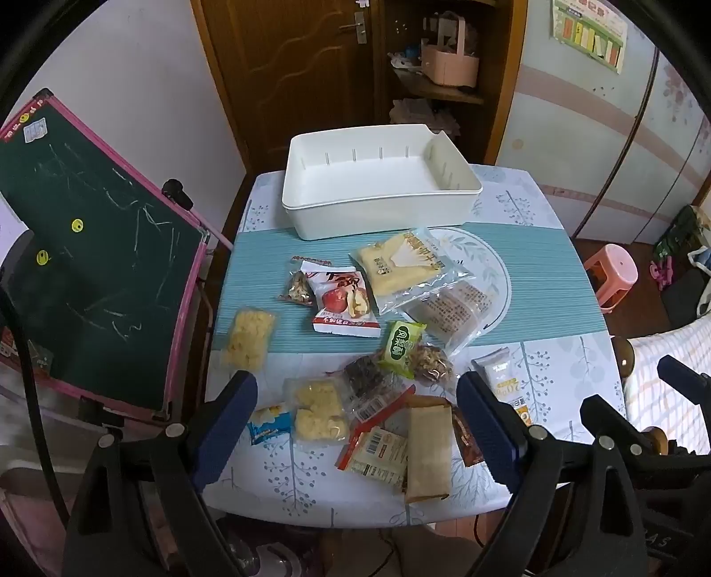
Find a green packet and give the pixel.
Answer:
(402, 341)

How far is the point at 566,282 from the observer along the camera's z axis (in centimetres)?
37.1

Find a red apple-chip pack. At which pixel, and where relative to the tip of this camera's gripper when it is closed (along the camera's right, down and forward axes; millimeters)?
(344, 299), offset (-10, -36, 192)

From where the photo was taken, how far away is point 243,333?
1.126 feet

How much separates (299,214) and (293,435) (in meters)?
0.301

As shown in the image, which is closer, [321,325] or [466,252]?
[321,325]

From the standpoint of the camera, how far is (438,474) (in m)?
0.246

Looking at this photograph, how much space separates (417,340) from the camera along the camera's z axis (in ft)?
1.092

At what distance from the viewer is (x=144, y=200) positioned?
18.42 inches

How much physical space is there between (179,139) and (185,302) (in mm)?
817

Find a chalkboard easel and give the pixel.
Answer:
(89,266)

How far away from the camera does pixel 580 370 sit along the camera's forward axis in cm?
29.8

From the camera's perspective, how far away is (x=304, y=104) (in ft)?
3.940

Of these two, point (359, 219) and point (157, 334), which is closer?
point (359, 219)

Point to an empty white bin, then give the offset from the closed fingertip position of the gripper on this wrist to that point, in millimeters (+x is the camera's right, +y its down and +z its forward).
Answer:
[378, 208], offset (37, -171, 254)

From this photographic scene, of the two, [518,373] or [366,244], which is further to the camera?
[366,244]

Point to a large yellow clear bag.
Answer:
[402, 263]

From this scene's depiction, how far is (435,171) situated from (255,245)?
1.274 feet

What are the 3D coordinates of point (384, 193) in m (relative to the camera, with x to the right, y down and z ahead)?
(0.059, -0.205, 0.490)

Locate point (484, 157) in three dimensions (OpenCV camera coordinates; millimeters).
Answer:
(500, -548, 851)

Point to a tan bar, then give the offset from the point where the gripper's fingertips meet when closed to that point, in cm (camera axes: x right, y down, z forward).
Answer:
(429,448), offset (8.4, 12.9, 13.1)

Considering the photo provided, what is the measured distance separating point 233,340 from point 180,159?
101.8cm

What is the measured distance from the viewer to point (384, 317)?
1.210 feet
